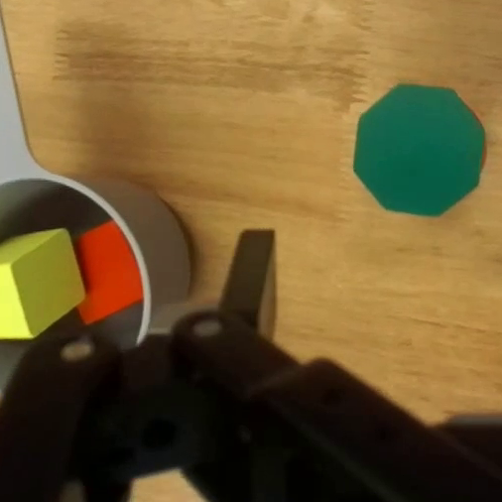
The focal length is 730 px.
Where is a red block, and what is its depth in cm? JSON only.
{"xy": [111, 272], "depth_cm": 28.2}
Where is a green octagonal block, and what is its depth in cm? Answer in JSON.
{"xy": [419, 152], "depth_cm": 20.8}
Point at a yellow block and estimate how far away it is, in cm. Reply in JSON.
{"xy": [22, 288], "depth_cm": 25.9}
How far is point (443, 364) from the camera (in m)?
0.294
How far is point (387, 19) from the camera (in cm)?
28.9
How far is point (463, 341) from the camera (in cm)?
29.2
